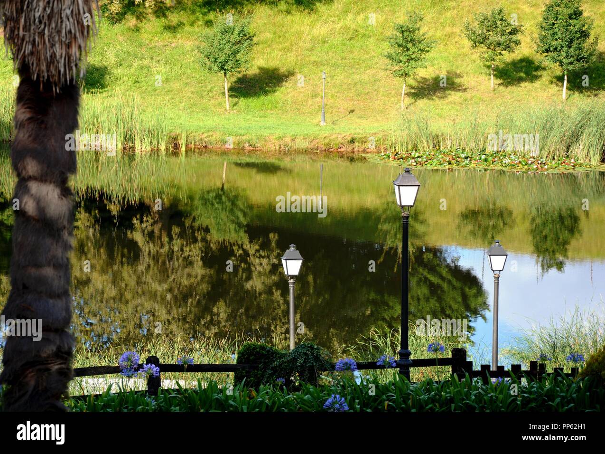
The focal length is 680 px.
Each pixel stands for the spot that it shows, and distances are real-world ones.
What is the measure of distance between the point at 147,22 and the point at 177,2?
3297 millimetres

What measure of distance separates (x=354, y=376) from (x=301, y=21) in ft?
132

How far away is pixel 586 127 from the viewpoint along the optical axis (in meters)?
25.9

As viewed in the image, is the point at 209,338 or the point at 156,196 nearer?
the point at 209,338

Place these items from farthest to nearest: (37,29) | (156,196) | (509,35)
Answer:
(509,35)
(156,196)
(37,29)

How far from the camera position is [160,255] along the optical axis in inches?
570

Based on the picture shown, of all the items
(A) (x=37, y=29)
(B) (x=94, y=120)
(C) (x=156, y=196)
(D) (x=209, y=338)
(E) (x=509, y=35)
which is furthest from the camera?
(E) (x=509, y=35)

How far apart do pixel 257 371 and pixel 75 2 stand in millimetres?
3502

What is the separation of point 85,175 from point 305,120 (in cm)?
1370

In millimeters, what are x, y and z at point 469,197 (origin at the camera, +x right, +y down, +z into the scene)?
(5166, -920, 21072)

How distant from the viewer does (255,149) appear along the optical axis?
3112 centimetres

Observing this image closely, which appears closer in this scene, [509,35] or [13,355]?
[13,355]

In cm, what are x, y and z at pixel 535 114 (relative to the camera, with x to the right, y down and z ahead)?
(921, -444, 2691)

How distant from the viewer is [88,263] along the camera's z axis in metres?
13.5

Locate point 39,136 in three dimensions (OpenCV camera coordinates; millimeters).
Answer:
(-1529, -525, 3941)

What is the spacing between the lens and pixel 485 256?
14820mm

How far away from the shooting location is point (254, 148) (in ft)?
103

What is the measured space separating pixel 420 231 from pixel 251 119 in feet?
63.2

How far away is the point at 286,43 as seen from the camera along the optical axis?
139 feet

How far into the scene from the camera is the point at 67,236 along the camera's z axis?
405cm

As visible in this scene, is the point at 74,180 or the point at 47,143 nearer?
the point at 47,143

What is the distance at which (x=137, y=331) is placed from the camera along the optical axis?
1019 cm
